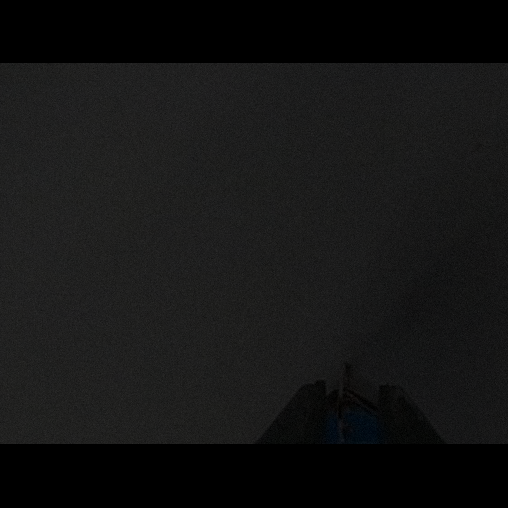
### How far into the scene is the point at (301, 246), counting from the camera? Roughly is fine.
0.17m

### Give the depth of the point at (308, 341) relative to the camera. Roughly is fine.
0.17m

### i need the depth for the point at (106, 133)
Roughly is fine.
0.18m

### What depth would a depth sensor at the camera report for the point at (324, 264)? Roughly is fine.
0.17m

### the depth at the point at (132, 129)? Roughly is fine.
0.18m

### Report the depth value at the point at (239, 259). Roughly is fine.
0.17m

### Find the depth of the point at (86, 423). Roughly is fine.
0.18m

